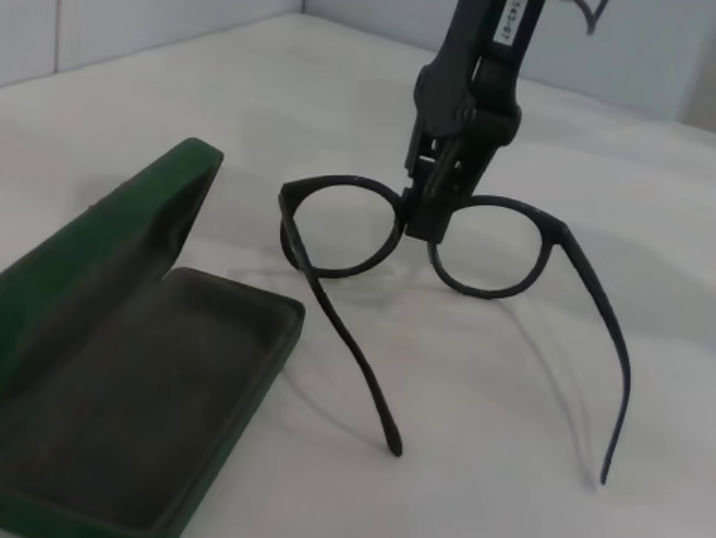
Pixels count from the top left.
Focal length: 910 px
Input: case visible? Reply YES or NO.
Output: YES
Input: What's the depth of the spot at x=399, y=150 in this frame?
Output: The depth is 647 millimeters.
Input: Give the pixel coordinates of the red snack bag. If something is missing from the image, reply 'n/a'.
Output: n/a
